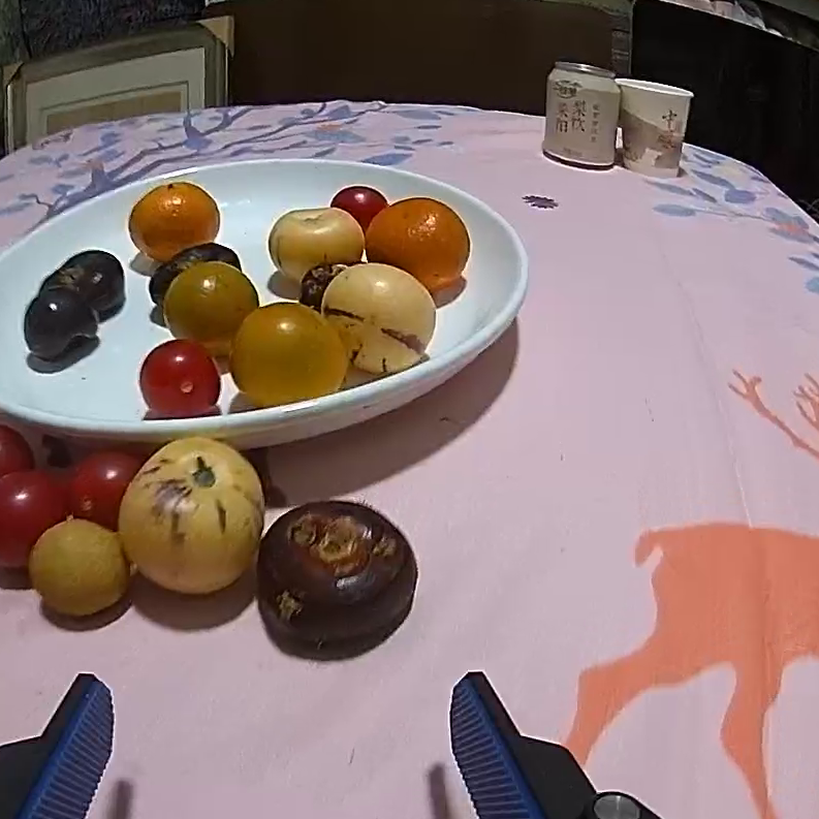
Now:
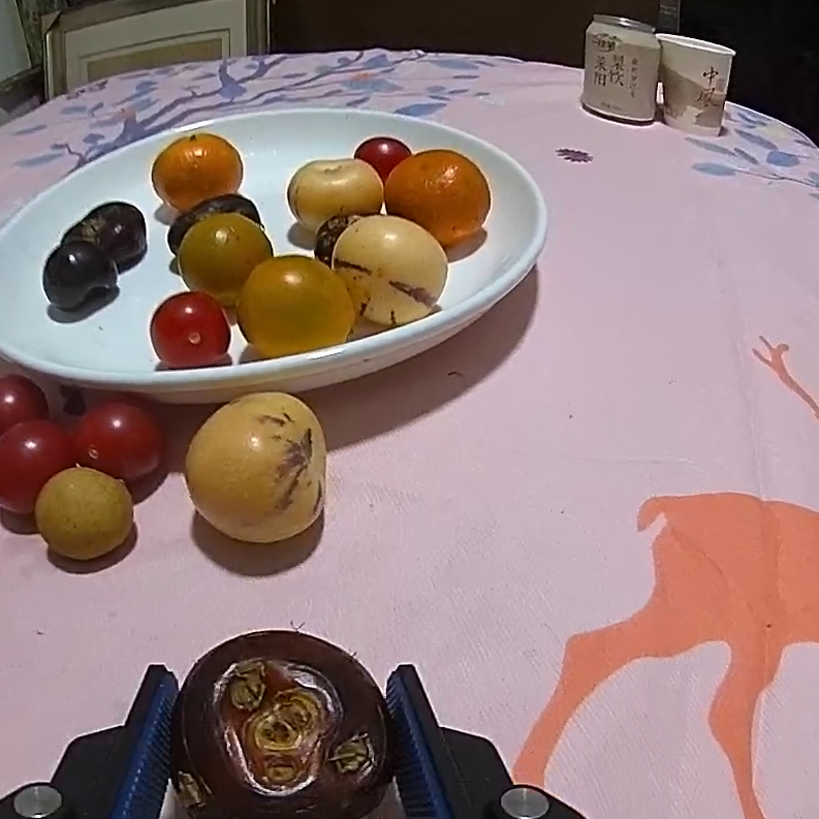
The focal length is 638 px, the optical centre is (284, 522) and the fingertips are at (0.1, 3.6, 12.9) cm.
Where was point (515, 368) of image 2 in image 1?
[502, 412]
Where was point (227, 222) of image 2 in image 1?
[213, 270]
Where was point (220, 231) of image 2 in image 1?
[207, 280]
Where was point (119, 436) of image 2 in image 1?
[113, 487]
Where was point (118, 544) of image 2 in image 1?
[117, 600]
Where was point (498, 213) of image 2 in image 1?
[477, 259]
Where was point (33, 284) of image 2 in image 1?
[13, 332]
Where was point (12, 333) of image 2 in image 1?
out of view
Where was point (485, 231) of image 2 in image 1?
[465, 278]
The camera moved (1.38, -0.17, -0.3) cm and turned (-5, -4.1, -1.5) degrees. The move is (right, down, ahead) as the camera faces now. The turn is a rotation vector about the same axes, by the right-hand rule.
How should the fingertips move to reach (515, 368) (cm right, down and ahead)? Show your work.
In image 1: (502, 412)
Lens distortion: too large to triangulate
Depth by eye ≈ 21.4 cm
Right of the camera ≈ 8.3 cm
Down from the camera ≈ -5.6 cm
From the fingertips = (right, down, depth) - fingertips = (8.3, -5.6, 21.4) - (0.1, 3.6, 12.9) = (8.2, -9.2, 8.5) cm
Between the fingers? no
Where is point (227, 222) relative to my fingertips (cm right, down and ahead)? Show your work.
In image 1: (213, 270)
Lens distortion: noticeable, but triangulation still works here
Corrected for the turn = (213, 270) rotated by (5, 4.1, 1.5) degrees = (265, 203)
Parallax in x = 265 - 227 = 38 px
Pixels from centre = 265 - 284 = -19 px
Depth = (focal length * move right - pixels from centre * move ahead) / parallax = (638 * 1.38 - (-19) * (-0.3)) / 38 = (880.44 - 5.7) / 38 = 874.74 / 38 = 23.0 cm
Right of the camera ≈ -2.2 cm
Down from the camera ≈ -11.8 cm
From the fingertips = (right, down, depth) - fingertips = (-2.2, -11.8, 23.0) - (0.1, 3.6, 12.9) = (-2.3, -15.4, 10.1) cm
Between the fingers? no
